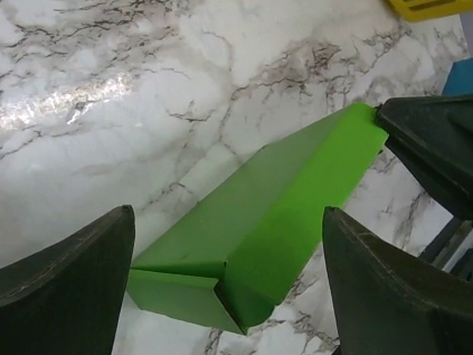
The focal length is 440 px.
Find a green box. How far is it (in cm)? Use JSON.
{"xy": [221, 269], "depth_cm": 14.9}
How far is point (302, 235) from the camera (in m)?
0.164
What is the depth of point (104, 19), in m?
0.224
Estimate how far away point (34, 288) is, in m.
0.081
